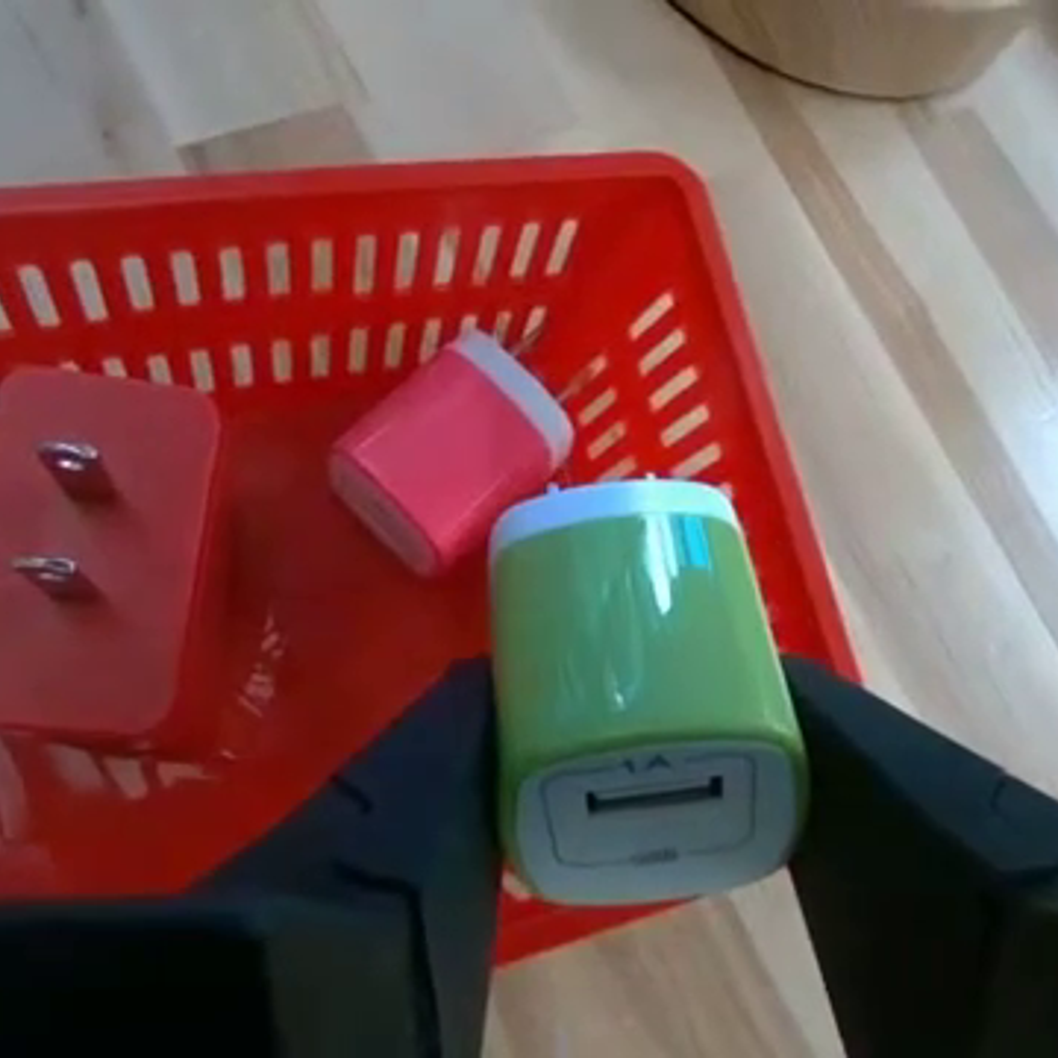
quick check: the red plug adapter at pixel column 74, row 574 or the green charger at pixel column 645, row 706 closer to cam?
the green charger
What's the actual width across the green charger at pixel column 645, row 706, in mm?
about 27 millimeters
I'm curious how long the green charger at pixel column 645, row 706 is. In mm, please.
about 41 millimeters
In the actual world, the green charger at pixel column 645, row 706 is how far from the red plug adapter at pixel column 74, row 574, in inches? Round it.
about 3 inches
